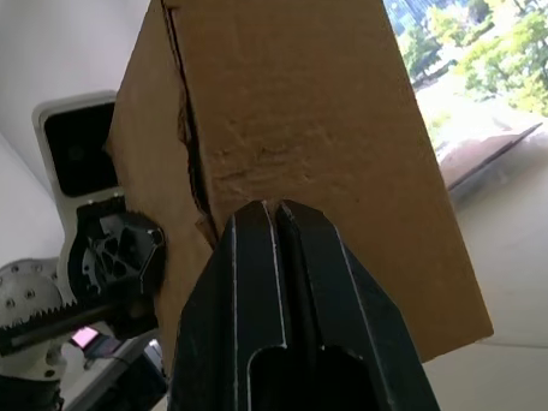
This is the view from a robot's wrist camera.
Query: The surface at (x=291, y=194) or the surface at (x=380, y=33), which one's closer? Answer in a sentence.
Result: It looks like the surface at (x=291, y=194) is nearer.
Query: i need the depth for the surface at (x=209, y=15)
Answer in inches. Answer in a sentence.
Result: It's roughly 4.3 inches from the lens.
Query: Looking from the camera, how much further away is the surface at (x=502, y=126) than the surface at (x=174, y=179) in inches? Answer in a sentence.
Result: The surface at (x=502, y=126) is 19.3 inches farther back.
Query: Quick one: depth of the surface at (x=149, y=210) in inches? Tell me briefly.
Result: Maybe 6.2 inches.
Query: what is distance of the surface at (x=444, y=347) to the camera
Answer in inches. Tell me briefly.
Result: Close to 4.7 inches.
